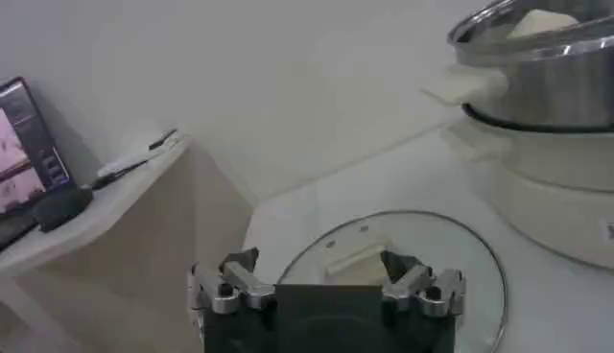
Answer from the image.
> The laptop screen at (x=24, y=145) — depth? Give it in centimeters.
Roughly 63cm from the viewpoint.
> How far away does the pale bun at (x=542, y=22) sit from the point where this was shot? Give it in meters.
The pale bun at (x=542, y=22) sits about 0.34m away.
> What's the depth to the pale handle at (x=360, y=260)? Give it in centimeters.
I'd estimate 36cm.
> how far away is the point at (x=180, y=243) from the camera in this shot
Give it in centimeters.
Roughly 78cm from the viewpoint.
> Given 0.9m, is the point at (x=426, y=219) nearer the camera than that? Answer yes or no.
Yes
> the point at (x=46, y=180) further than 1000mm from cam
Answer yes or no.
No
